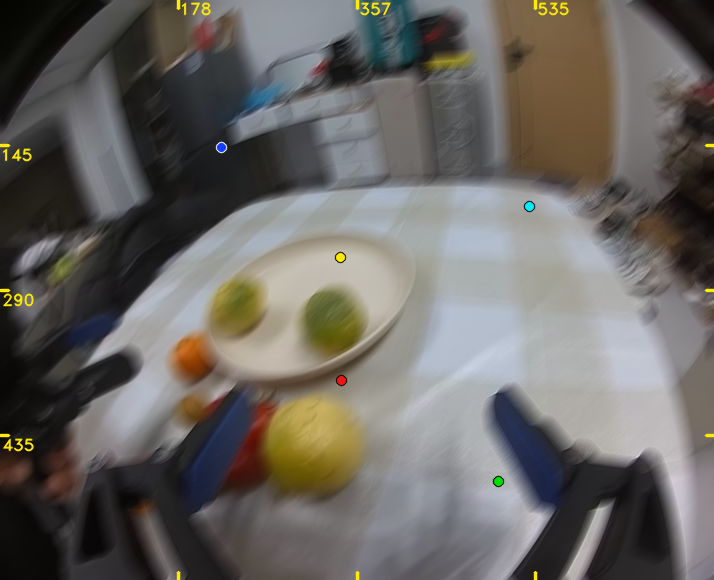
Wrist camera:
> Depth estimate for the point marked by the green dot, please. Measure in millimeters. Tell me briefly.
Looks like 115 millimeters.
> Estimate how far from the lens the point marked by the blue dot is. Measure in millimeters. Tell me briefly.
That's 1706 millimeters.
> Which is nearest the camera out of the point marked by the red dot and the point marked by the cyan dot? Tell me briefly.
The point marked by the red dot is the nearer one.
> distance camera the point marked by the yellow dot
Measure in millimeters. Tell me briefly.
I'd say 314 millimeters.
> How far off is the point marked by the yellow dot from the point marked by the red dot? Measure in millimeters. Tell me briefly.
Around 155 millimeters.
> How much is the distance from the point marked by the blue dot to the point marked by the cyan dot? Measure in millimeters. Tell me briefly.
Around 2047 millimeters, point to point.
